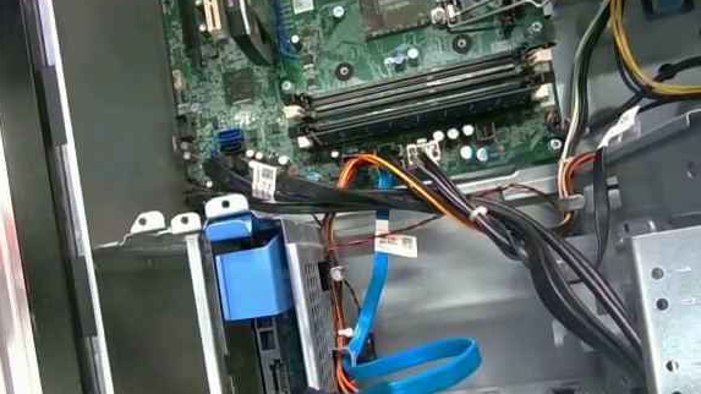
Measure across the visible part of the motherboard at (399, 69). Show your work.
Real size ≈ 24.2 cm
Edge pixels: (172, 76), (550, 65)
Size in pixels = sqrt((550 - 172)^2 + (76 - 65)^2) = 378 px
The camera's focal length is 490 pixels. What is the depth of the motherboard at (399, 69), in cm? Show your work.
Depth = focal length * real size / size in pixels = 490 * 24.2 / 378 = 31.4 cm
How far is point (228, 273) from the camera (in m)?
0.189
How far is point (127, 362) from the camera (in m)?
0.236
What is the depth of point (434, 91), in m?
0.297
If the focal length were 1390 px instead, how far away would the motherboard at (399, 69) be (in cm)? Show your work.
Depth = focal length * real size / size in pixels = 1390 * 24.2 / 378 = 89.0 cm
